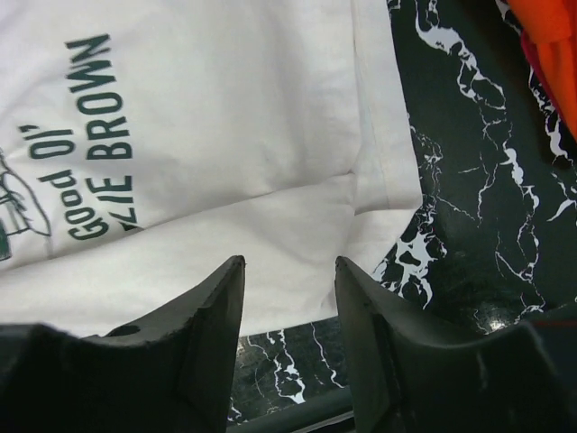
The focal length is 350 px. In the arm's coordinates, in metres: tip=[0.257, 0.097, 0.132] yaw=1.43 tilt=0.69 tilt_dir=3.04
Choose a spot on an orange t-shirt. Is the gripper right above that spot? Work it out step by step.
Orange t-shirt: at (547, 20)
Where the gripper would land: (294, 221)
Gap right in the image ≈ 0.155 m
Gap up in the image ≈ 0.125 m
Image right, in the arm's axes = (cos(yaw), sin(yaw)) = (cos(1.43), sin(1.43)) = (0.140, 0.990)
Image up, in the arm's axes = (-sin(yaw), cos(yaw)) = (-0.990, 0.140)
Move = gap right × image right + gap up × image up = 0.155 × (0.140, 0.990) + 0.125 × (-0.990, 0.140) = (-0.102, 0.171) m
New position = tip + move = (0.257, 0.097) + (-0.102, 0.171) = (0.155, 0.268) m
Length of the move = √((-0.102)² + 0.171²) = 0.199 m
Lined up (within 0.02 m)? 0.199 ≥ 0.02, so no
